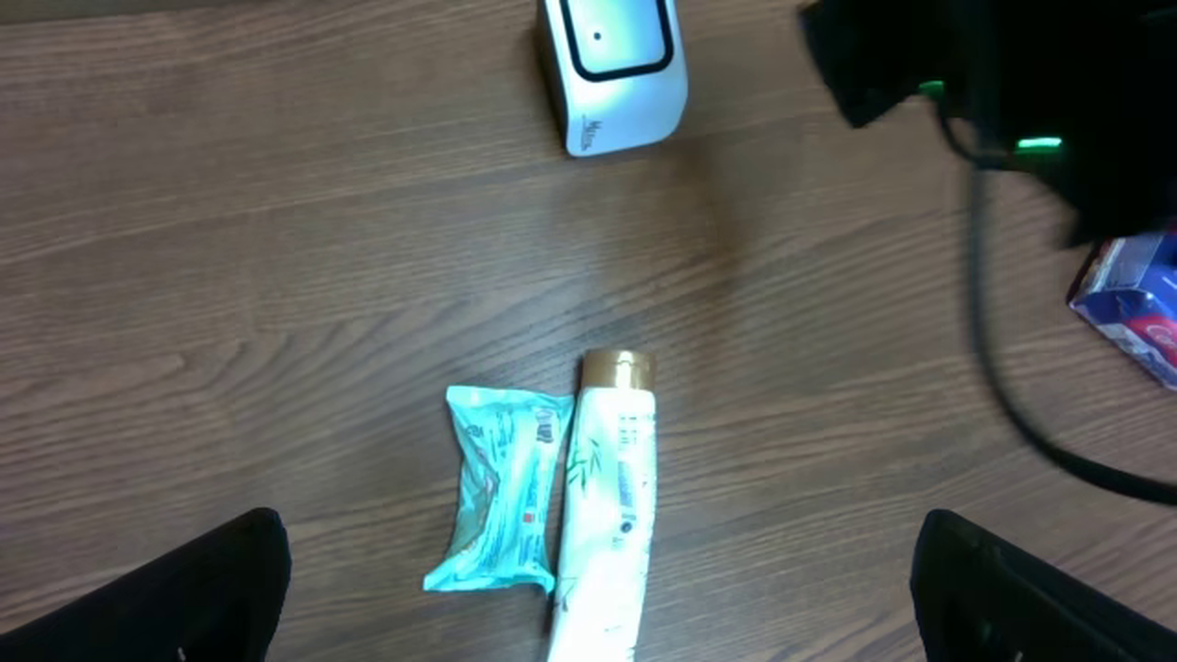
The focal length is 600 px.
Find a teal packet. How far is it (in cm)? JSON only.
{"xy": [512, 425], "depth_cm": 38.0}
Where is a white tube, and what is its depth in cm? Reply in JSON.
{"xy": [611, 486], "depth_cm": 36.6}
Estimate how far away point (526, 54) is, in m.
0.468
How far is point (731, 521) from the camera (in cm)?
41.9
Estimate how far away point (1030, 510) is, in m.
0.454
